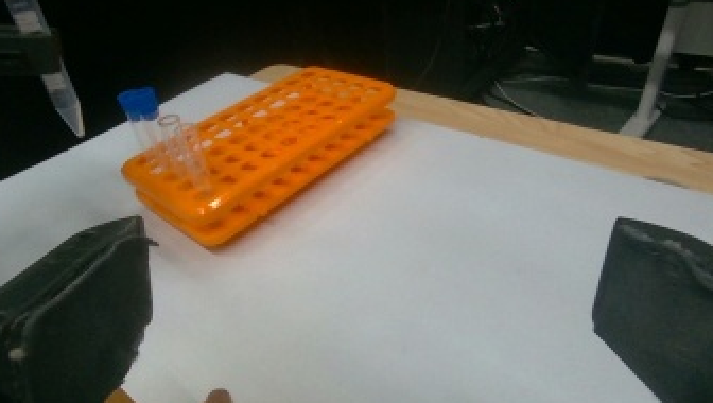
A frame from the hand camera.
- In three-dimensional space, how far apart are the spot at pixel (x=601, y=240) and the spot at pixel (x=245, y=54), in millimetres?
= 1287
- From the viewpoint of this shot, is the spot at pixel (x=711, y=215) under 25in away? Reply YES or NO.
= YES
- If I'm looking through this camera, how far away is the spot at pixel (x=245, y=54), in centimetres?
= 140.7
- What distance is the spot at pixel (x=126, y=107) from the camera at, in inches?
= 12.9
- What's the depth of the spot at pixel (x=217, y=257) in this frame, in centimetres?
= 34.9
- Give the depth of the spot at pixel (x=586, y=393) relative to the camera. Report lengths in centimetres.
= 24.3
